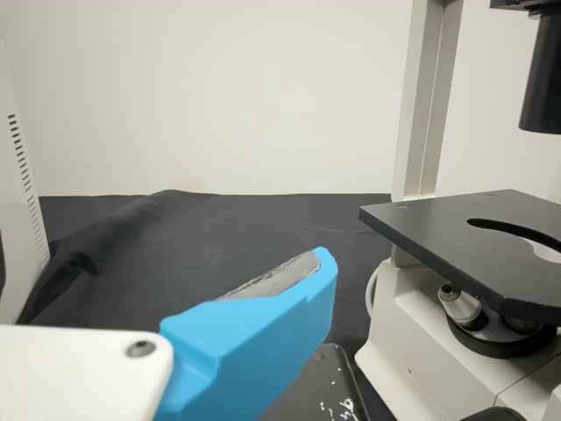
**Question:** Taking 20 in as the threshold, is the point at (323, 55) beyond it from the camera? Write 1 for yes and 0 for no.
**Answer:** 1

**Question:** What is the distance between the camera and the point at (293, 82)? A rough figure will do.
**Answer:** The point at (293, 82) sits about 40 in away.

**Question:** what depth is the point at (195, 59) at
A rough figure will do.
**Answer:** 39 in or so.

